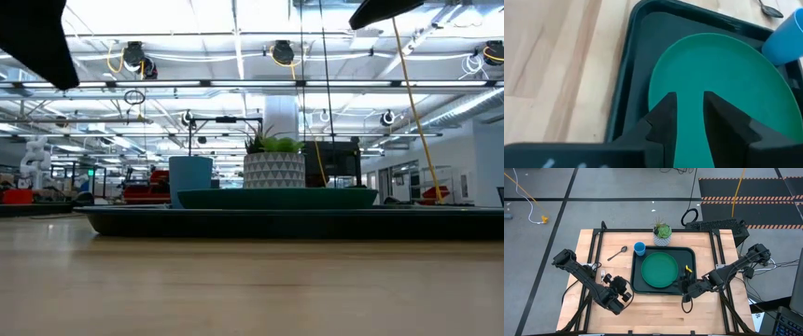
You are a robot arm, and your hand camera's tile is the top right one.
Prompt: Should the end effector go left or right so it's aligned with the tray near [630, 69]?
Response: Left!

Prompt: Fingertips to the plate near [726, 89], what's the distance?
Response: Distance is 25 centimetres.

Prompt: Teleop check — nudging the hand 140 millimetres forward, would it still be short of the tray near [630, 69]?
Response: yes

